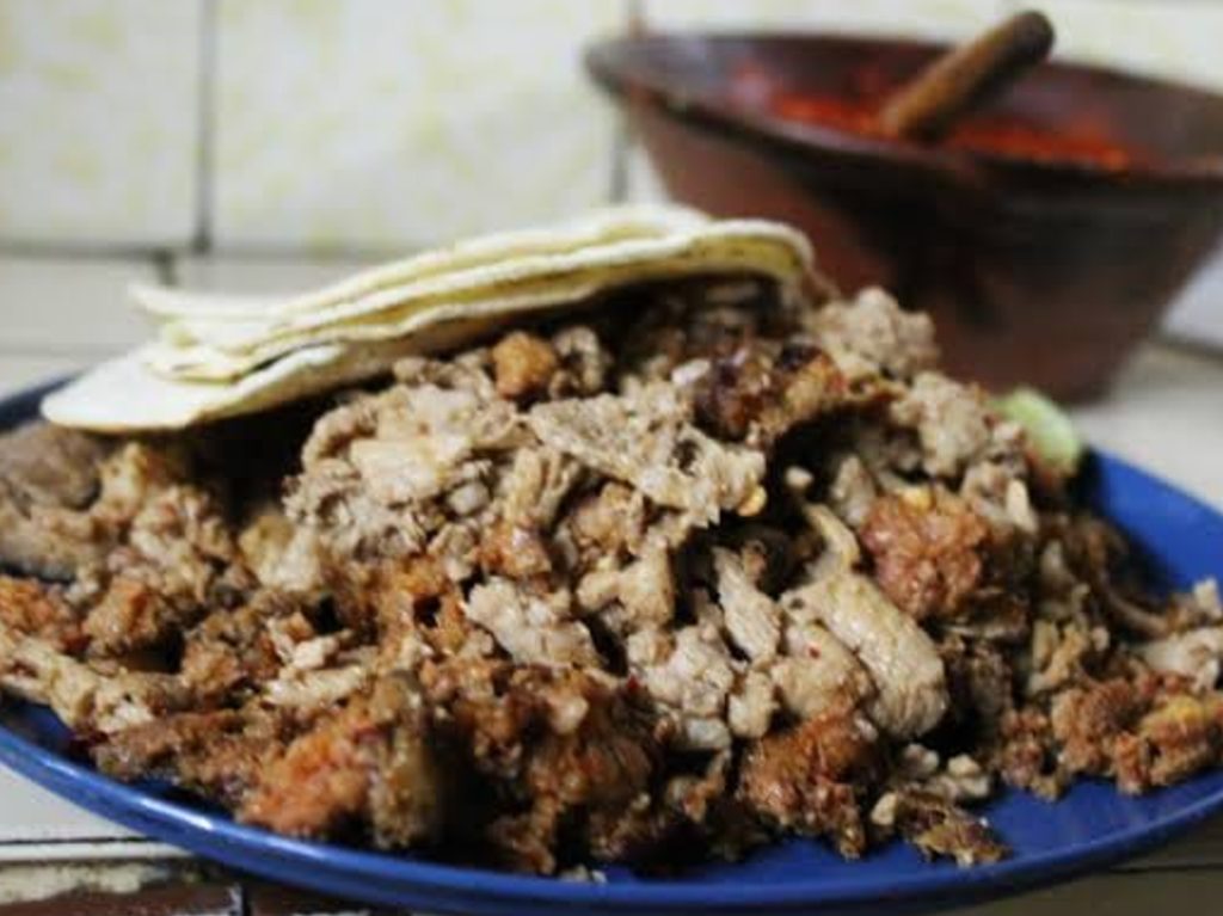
Question: For this image, is the folded tortilla at (398,320) less than 300 millimetres away from the camera?
Answer: no

Question: distance camera the chopped meat at (655,450)
Answer: 486 millimetres

Question: Can you tell how far the browned meat chunk at (356,773) is from the camera?
Answer: 423 millimetres

Question: Quick one: point (659,658) nearer the lens than point (1202,215)?
Answer: yes

Question: How far is the browned meat chunk at (356,773) away from the folded tortilla at (398,320)?
Answer: 108 millimetres

